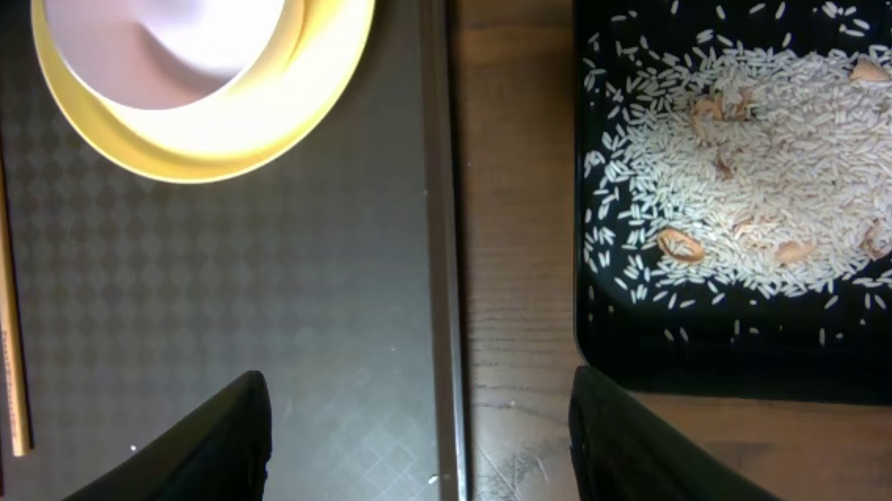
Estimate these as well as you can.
Prompt: Is the black tray at (x=776, y=363) located on the left relative to the gripper in this image?
Response: no

Prompt: Say which of the white bowl at (x=175, y=18) and the yellow plate at (x=255, y=121) is closer to the gripper's fingertips.
Response: yellow plate

Prompt: Would a 4.5 centimetres advance of the TCP along its approach vector fall short of the black tray at (x=776, y=363)?
Response: yes

